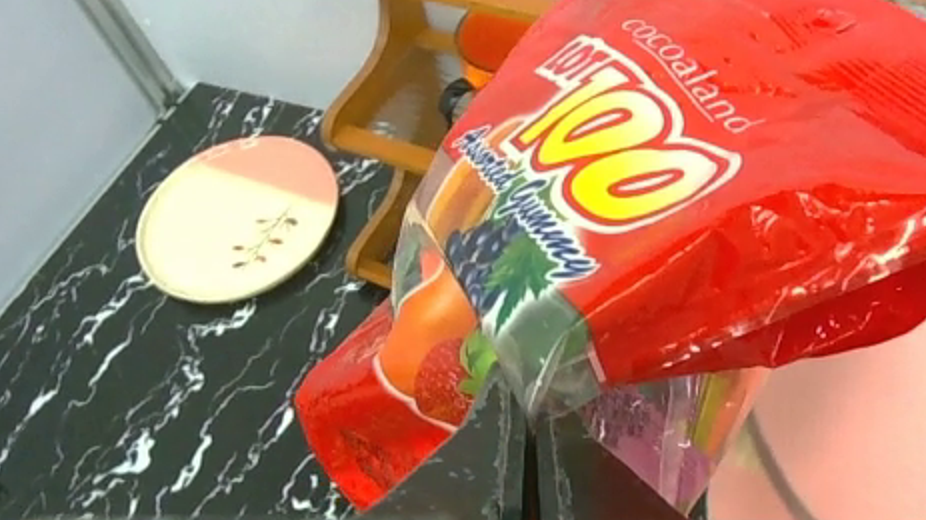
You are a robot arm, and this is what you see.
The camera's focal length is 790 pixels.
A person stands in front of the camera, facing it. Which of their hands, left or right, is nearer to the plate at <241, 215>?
right
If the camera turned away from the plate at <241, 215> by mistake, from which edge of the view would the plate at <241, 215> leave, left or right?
left
